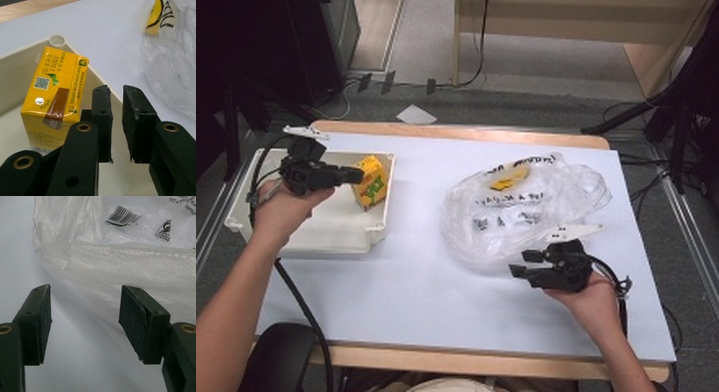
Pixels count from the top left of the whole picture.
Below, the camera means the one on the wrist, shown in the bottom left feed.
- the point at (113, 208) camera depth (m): 0.213
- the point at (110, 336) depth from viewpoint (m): 0.146
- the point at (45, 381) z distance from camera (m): 0.134
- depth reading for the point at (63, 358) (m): 0.141
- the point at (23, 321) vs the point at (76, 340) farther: point at (76, 340)
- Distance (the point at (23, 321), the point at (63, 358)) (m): 0.083
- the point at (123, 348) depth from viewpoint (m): 0.140
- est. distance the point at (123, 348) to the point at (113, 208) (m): 0.159
